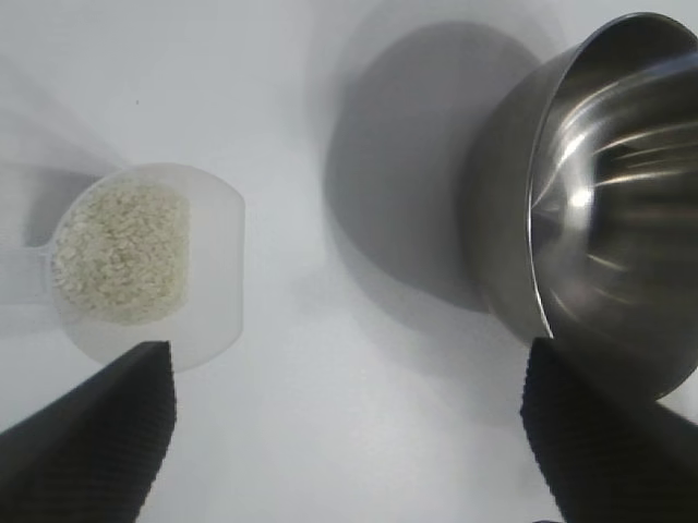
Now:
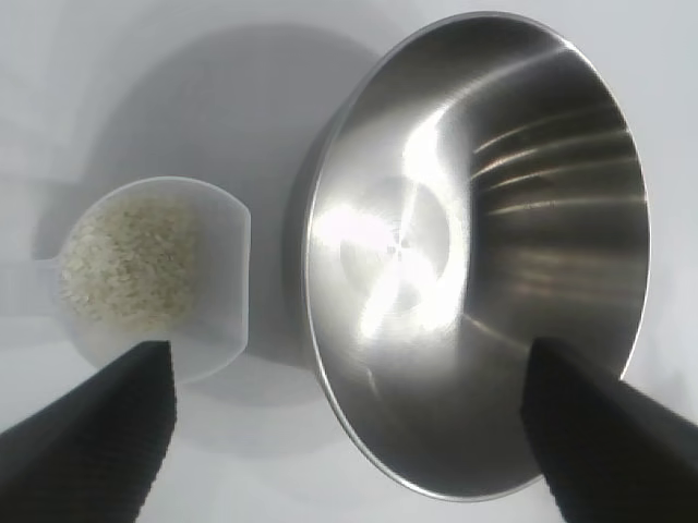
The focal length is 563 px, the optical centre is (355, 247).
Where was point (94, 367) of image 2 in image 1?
[89, 358]
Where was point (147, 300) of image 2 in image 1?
[142, 288]
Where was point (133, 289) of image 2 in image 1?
[127, 277]
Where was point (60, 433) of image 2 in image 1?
on the gripper
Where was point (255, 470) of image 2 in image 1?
[252, 459]
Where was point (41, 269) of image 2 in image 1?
[34, 257]
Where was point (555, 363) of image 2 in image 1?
on the gripper
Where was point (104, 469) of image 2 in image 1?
on the gripper
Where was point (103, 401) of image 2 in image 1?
on the gripper
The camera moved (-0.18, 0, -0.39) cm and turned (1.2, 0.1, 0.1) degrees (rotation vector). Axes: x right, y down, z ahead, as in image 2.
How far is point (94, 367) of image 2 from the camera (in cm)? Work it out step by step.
In image 1: (89, 358)
Lens distortion: small
With the camera's turn undone = (89, 358) rotated by (-1.2, -0.1, -0.1) degrees = (87, 371)
Parallax in x = 87 - 94 = -7 px, too small to triangulate
Depth ≈ 26.1 cm
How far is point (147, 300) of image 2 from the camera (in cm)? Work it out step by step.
In image 1: (142, 288)
Lens distortion: small
With the camera's turn undone = (142, 288) rotated by (-1.2, -0.1, -0.1) degrees = (141, 300)
Parallax in x = 141 - 147 = -6 px, too small to triangulate
Depth ≈ 26.7 cm
